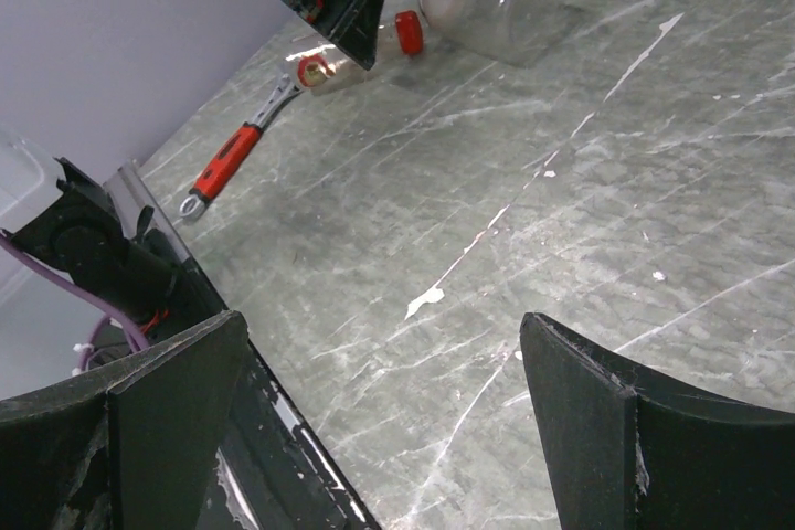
Query: Where does the bottle at <322, 71> sit, left or right, with respect to the gripper? Tell me briefly.
Result: For the bottle at <322, 71>, it's left.
Query: How far ahead of the fingertips is the bottle at <322, 71>, measured along the gripper's pointing direction? Round it. Tell me briefly.
Result: Roughly 16 inches.
